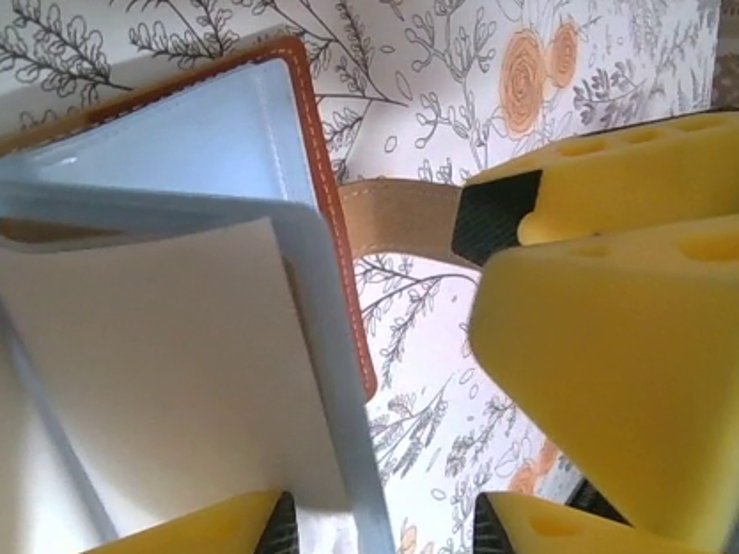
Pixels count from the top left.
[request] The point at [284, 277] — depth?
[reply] 3.1 inches
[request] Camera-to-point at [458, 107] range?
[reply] 8.9 inches
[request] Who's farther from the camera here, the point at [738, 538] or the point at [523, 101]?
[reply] the point at [523, 101]
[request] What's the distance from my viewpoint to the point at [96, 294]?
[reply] 3.7 inches
